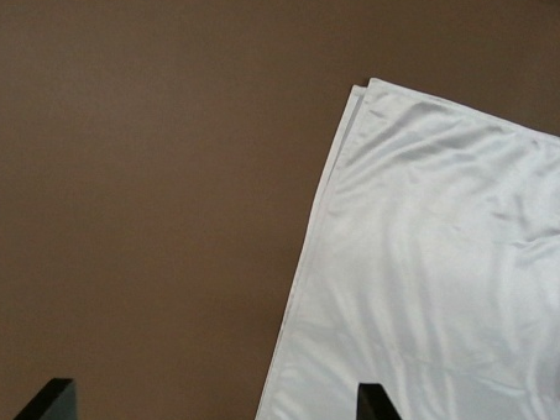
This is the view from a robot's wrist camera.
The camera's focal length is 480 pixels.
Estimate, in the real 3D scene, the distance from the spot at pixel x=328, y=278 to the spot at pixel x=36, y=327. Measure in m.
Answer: 0.406
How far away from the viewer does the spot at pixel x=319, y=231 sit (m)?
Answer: 0.653
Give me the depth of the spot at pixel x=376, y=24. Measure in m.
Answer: 0.638
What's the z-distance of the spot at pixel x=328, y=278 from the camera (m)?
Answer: 0.660
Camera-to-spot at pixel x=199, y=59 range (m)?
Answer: 0.620
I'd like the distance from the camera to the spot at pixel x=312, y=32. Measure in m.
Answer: 0.631
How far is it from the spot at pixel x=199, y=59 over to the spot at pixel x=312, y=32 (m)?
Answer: 0.150
